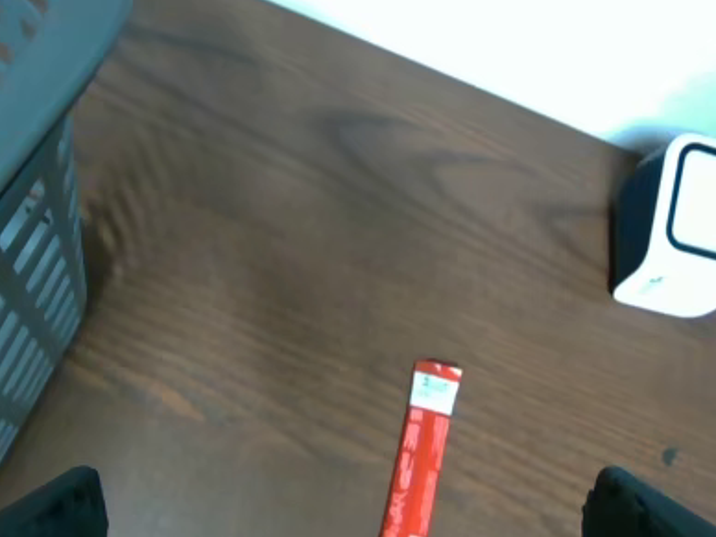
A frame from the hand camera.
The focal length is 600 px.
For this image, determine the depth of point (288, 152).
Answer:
0.474 m.
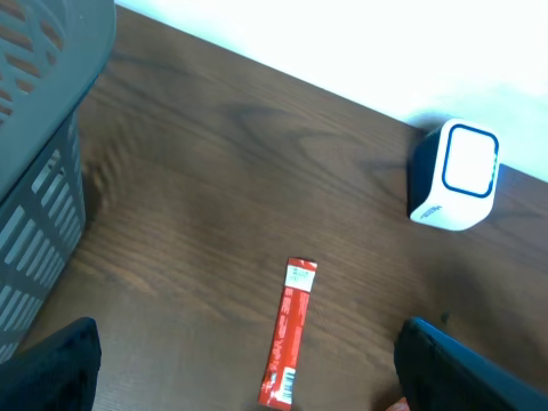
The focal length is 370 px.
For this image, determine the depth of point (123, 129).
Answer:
0.435 m.
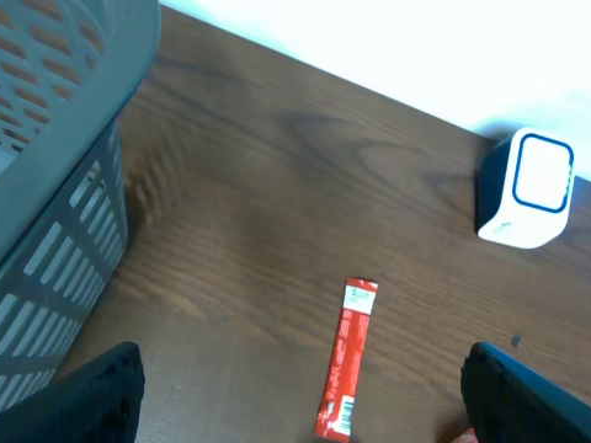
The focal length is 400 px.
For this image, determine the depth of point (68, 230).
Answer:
0.218 m.
